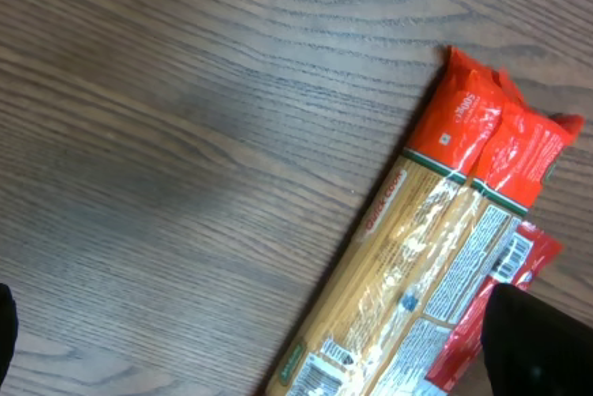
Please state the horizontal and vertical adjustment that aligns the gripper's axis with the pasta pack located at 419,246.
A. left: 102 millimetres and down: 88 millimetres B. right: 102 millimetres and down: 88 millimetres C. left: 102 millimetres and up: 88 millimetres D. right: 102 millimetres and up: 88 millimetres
B. right: 102 millimetres and down: 88 millimetres
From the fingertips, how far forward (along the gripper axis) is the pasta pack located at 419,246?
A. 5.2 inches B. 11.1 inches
A. 5.2 inches
